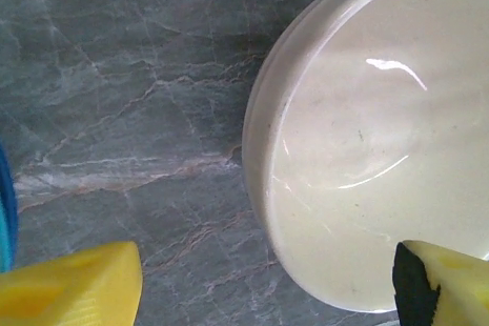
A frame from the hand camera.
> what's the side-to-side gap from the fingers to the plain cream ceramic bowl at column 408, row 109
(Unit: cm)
6.1 to the right
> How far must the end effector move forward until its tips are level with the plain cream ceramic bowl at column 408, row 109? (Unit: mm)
93
